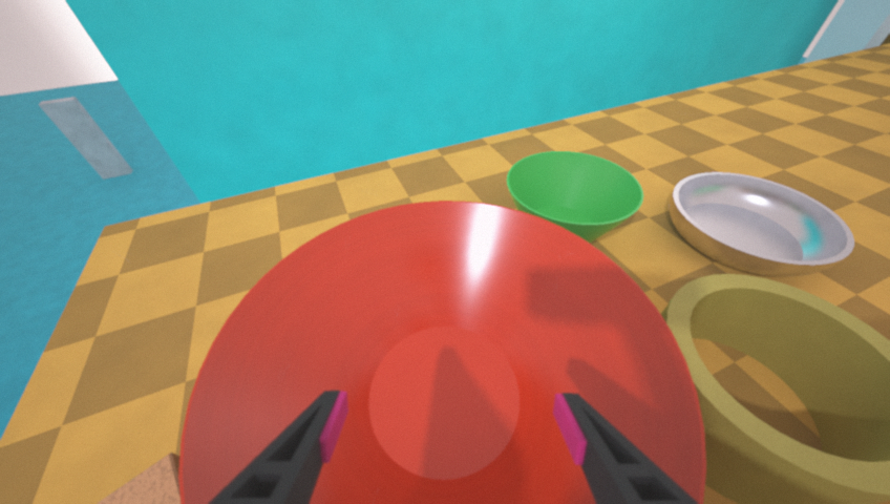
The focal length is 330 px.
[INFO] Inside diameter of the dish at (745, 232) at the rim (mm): 100 millimetres
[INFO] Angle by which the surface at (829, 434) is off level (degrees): 90 deg
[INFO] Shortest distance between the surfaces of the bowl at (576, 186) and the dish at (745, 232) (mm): 38 millimetres
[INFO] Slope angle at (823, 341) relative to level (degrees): 90 deg
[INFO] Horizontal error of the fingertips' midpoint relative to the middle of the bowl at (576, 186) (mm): 190 millimetres
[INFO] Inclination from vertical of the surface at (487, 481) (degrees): 47 deg
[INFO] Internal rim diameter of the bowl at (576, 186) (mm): 92 millimetres
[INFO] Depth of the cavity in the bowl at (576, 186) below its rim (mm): 40 millimetres
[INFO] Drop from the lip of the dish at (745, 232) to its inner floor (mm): 22 millimetres
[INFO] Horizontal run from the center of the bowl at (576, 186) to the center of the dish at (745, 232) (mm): 135 millimetres
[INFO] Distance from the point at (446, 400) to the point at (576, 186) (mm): 203 millimetres
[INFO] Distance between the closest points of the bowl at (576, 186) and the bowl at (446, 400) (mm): 23 millimetres
